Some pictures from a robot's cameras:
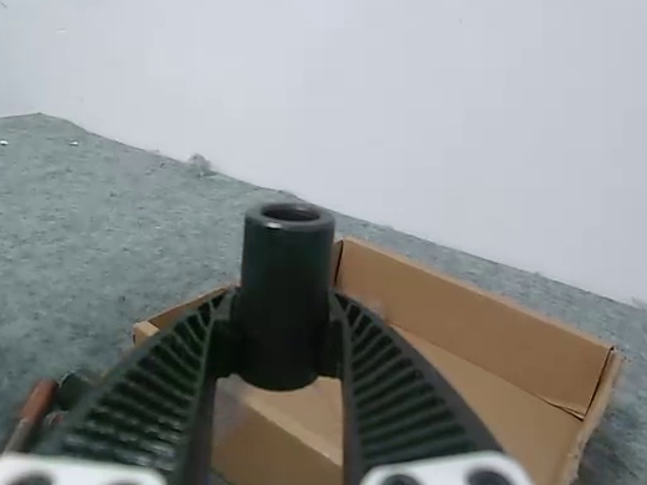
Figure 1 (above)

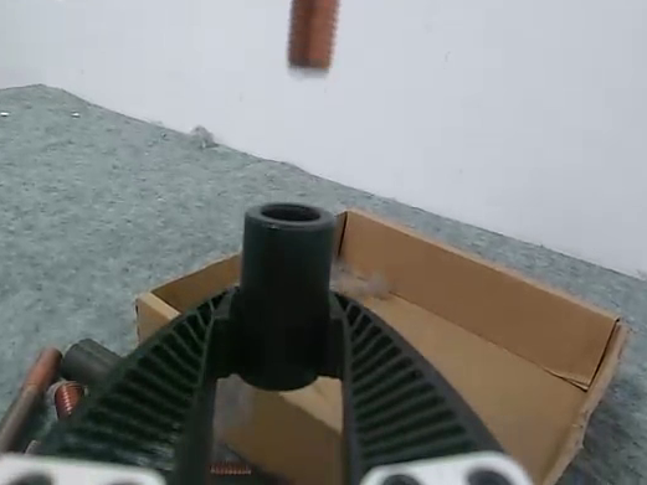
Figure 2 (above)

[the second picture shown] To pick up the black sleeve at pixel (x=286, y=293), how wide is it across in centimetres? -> 1.9
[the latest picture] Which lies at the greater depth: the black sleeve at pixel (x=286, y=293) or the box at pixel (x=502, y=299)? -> box
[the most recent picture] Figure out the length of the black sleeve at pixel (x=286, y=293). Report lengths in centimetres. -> 3.8
